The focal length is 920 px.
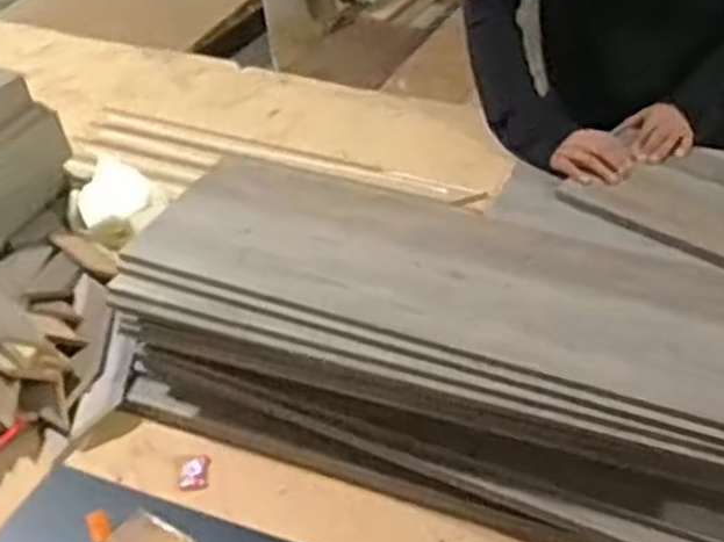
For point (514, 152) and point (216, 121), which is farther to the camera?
point (216, 121)

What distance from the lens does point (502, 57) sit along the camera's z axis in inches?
54.61

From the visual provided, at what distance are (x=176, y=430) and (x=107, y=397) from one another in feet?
0.285

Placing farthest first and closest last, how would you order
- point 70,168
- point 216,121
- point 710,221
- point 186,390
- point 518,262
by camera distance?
point 216,121
point 70,168
point 710,221
point 186,390
point 518,262

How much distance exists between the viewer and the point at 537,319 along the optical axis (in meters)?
0.829

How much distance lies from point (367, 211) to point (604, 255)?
0.255 metres

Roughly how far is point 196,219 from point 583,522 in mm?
494

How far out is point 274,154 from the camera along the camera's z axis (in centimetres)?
141.2

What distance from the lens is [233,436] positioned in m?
0.980

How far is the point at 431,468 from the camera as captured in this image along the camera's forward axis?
88.1 centimetres

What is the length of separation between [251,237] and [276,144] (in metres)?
0.517

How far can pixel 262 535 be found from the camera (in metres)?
0.894

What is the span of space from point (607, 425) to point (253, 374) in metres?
0.361

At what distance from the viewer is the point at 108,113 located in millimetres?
1534

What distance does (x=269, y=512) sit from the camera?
0.909 m

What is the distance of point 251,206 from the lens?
986mm

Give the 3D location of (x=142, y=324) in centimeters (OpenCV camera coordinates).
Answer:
(-22.4, 5.6, 96.2)

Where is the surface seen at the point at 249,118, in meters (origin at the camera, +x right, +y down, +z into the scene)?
(-0.176, -0.239, 1.501)

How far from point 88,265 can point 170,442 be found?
1.036 feet

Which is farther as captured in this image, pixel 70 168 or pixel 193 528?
pixel 70 168

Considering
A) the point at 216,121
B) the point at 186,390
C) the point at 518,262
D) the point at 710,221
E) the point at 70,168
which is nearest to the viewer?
the point at 518,262

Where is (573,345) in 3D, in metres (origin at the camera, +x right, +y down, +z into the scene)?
(0.188, 0.066, 0.807)

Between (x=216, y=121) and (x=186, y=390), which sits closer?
(x=186, y=390)
